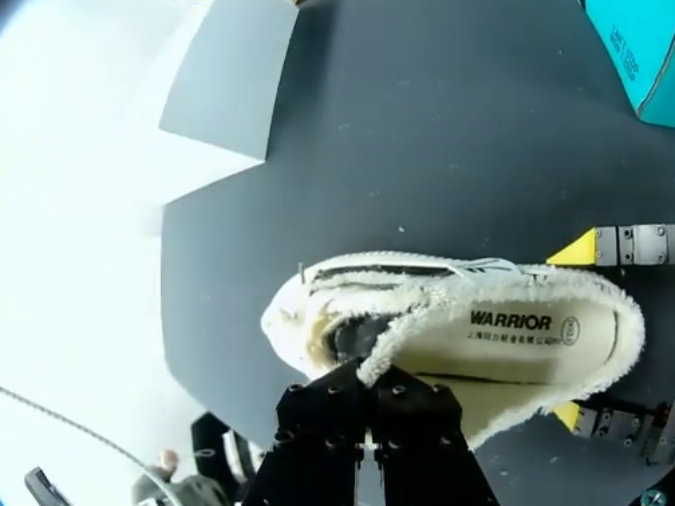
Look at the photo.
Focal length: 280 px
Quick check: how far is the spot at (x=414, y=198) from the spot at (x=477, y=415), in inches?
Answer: The estimated distance from the spot at (x=477, y=415) to the spot at (x=414, y=198) is 6.2in.
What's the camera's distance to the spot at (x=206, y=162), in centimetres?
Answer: The distance from the camera to the spot at (x=206, y=162) is 31.4cm.
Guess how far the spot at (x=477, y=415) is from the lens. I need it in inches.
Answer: In camera coordinates, the spot at (x=477, y=415) has a depth of 4.4in.
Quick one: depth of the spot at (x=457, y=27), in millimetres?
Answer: The estimated depth of the spot at (x=457, y=27) from the camera is 185mm.
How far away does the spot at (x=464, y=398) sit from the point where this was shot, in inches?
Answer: From where the picture was taken, the spot at (x=464, y=398) is about 5.3in away.
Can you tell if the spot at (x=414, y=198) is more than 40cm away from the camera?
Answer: No
